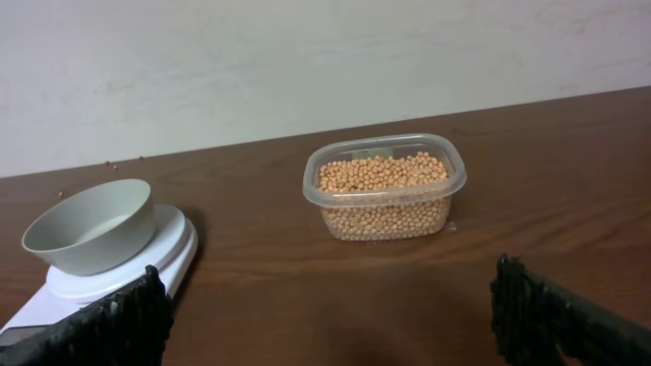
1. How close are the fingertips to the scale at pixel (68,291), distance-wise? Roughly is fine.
About 33cm
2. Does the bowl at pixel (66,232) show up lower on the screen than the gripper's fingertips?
No
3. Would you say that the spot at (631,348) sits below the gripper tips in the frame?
Yes
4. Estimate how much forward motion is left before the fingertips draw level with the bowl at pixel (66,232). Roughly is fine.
About 23cm
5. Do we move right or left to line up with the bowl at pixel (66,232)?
Left
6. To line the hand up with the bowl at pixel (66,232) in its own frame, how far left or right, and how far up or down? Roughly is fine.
Left by 28cm; down by 13cm
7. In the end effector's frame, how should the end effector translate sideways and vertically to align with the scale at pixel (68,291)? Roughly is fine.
Left by 24cm; down by 15cm
